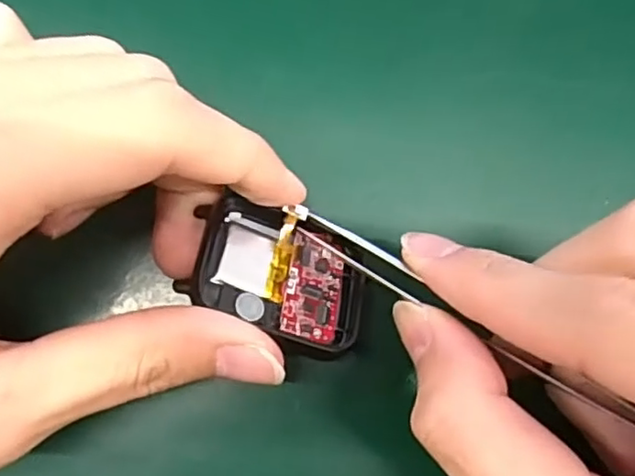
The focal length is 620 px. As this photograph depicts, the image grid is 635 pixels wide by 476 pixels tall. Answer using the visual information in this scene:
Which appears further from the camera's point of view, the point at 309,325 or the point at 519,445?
the point at 309,325

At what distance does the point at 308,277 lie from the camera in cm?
16.0

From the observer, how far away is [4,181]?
10.4 centimetres

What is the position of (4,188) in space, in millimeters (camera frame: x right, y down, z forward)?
(-54, -8, 104)

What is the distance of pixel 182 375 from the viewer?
5.37 inches

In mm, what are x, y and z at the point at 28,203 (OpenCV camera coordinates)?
(-51, -6, 108)

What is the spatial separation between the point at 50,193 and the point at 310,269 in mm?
71

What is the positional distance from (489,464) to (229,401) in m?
0.07

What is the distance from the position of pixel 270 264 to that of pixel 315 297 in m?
0.01

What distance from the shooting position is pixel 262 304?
14.9cm

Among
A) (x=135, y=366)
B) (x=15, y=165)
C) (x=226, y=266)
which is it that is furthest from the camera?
(x=226, y=266)

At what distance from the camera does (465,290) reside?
5.45 inches

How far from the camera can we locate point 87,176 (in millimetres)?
115

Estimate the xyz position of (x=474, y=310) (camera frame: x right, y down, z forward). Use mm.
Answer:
(34, 16, 136)

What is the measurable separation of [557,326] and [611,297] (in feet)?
0.04

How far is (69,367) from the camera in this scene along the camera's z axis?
0.13m

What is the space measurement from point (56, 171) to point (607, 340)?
103mm

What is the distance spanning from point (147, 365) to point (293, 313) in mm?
39

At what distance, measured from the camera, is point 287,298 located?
155mm

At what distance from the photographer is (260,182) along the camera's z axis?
0.490 feet

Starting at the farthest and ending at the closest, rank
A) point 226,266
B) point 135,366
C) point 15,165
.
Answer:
point 226,266, point 135,366, point 15,165

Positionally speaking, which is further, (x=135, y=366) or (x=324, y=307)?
(x=324, y=307)

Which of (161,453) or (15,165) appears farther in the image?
(161,453)
